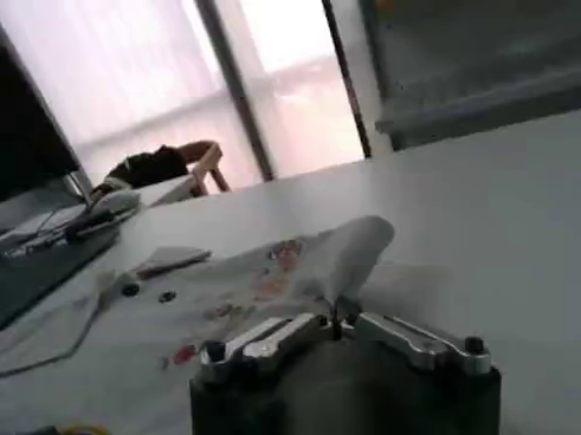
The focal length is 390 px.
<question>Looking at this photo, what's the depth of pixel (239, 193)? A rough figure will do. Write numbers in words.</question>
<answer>Sixty-four centimetres.</answer>
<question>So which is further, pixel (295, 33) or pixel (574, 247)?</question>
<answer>Pixel (295, 33).</answer>
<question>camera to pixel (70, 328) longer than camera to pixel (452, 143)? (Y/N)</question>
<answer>N.</answer>
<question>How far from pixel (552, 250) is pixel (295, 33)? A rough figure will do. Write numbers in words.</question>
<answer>One hundred fifty-nine centimetres.</answer>
